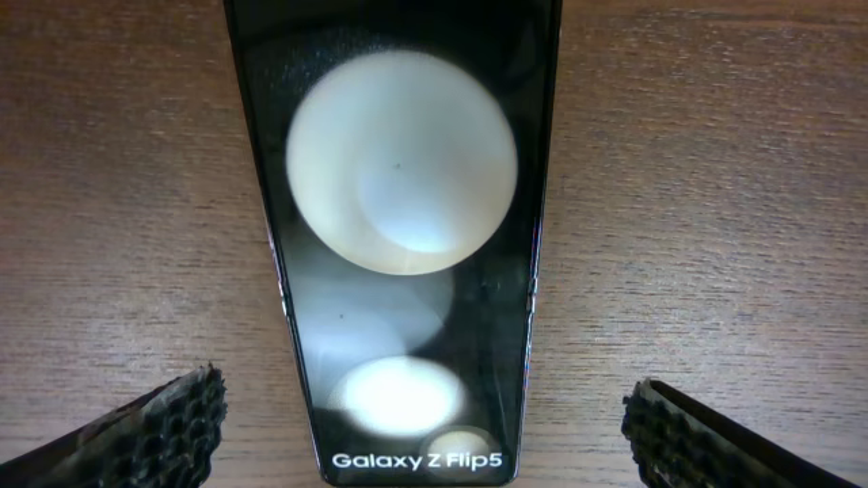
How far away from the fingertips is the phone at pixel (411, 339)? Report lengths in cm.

3.7 cm.

